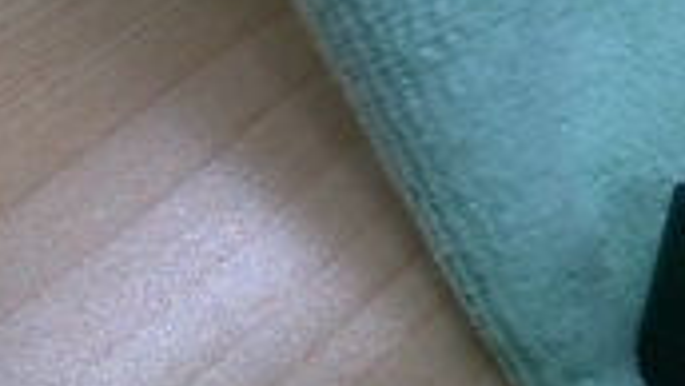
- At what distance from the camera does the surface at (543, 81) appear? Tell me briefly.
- In camera coordinates, the surface at (543, 81) has a depth of 0.104 metres.
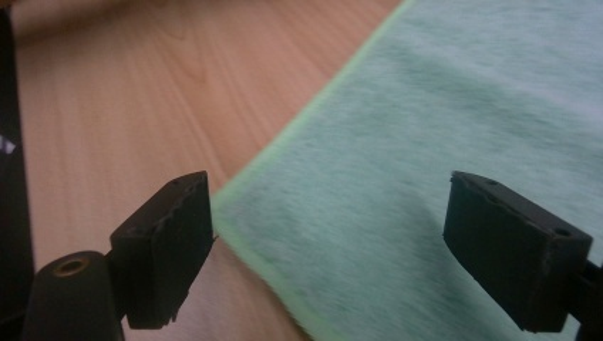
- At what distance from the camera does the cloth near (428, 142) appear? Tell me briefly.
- In camera coordinates, the cloth near (428, 142) has a depth of 0.132 metres.
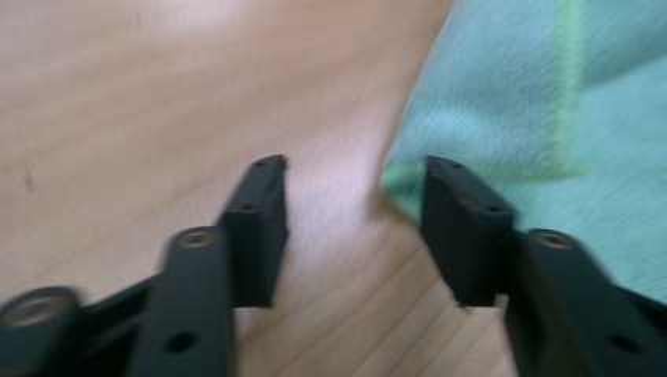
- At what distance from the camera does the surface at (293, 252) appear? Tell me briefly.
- In camera coordinates, the surface at (293, 252) has a depth of 0.115 metres.
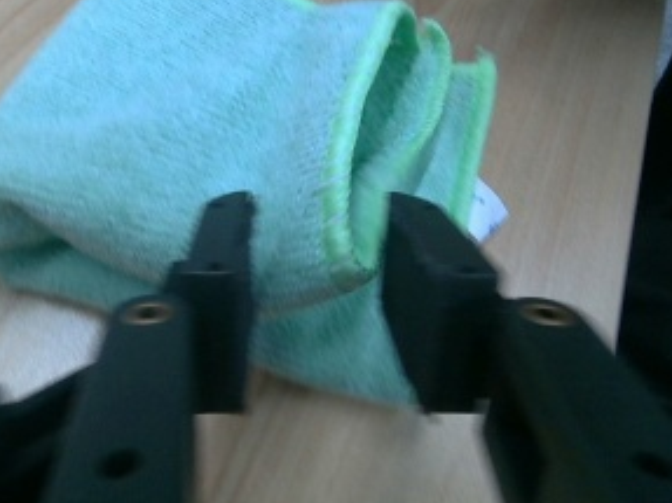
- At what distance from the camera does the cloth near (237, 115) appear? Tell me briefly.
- In camera coordinates, the cloth near (237, 115) has a depth of 0.123 metres.
